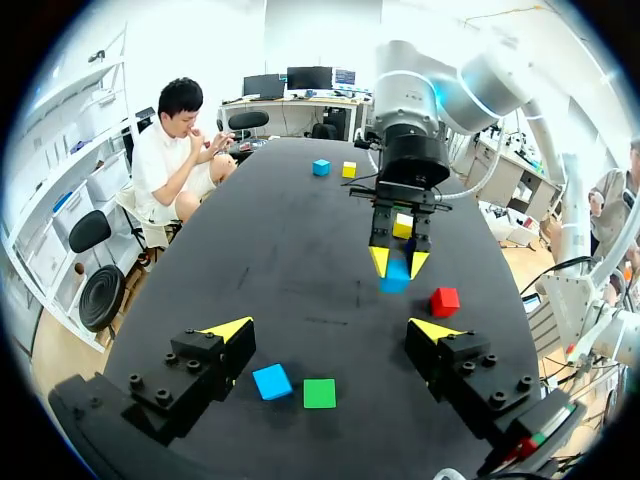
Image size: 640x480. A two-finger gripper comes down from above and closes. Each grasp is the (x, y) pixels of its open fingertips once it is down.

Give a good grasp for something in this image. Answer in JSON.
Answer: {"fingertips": [[427, 309], [456, 312]]}

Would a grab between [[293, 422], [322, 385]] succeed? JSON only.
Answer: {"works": false, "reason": "misses"}

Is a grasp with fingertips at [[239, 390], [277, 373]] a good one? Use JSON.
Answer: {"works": false, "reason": "finger_hits_object"}

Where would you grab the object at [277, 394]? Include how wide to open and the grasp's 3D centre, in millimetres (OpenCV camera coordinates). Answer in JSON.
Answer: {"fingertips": [[262, 402], [289, 366]], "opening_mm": 54, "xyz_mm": [-57, 149, 182]}

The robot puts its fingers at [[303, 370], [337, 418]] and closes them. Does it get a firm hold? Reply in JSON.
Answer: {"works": true}

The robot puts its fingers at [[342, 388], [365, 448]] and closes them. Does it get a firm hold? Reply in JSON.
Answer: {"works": false, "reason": "finger_hits_object"}

